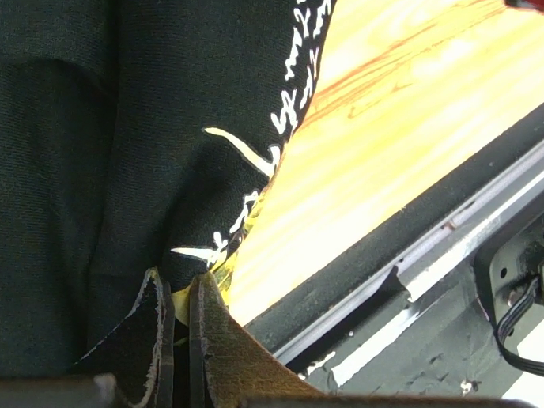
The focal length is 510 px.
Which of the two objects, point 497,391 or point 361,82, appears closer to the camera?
point 361,82

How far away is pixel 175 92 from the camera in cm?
13.9

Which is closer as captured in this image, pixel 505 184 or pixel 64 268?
pixel 64 268

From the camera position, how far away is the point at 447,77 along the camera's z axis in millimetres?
249

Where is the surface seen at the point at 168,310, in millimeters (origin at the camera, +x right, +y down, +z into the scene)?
(-23, 23, 109)

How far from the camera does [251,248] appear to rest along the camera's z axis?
195 mm

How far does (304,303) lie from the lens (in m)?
0.244

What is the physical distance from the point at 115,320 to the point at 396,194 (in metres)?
0.141

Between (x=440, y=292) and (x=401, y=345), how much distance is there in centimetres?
3.5

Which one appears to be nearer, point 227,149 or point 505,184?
point 227,149

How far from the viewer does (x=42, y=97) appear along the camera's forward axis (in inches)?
5.51

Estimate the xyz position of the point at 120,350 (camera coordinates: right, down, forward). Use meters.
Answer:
(-0.026, 0.025, 0.085)

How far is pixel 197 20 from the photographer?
13.8cm

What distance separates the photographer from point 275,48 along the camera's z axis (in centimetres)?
14.9

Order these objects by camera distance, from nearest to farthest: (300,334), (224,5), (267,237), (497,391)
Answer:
(224,5)
(267,237)
(300,334)
(497,391)

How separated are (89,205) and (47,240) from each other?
0.67 inches

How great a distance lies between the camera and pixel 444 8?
0.239 m

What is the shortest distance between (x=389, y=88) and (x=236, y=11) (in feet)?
0.336

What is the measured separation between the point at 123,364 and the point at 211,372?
1.4 centimetres

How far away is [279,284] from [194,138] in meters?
0.085

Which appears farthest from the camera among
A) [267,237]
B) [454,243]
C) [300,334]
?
[454,243]

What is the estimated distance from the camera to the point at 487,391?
0.308m

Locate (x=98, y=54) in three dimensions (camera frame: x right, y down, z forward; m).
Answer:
(-0.051, -0.044, 0.145)
